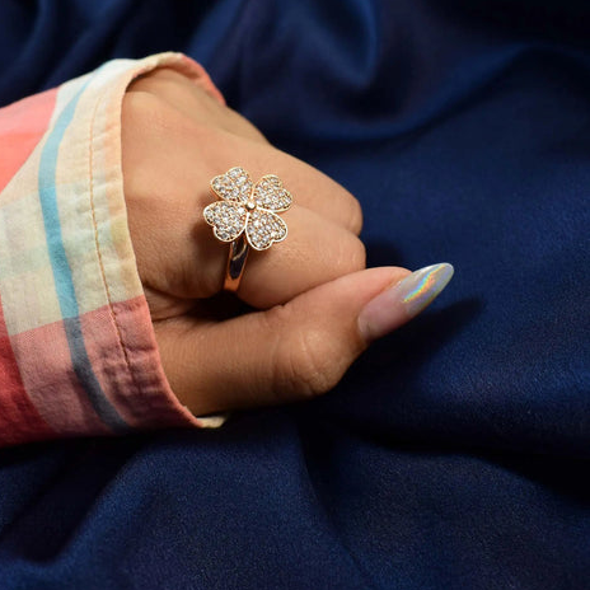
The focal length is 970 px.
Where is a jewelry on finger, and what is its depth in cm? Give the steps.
Location: (246, 218)
Edges: (232, 291), (248, 173)
Apparent size = √((248 - 232)² + (291 - 173)²) = 119 px
Physical size ≈ 2.6 cm
Depth = focal length × physical size / apparent size = 970 × 2.6 / 119 = 21.2 cm
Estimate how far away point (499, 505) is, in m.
0.20
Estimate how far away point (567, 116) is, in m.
0.27
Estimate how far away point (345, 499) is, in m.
0.22
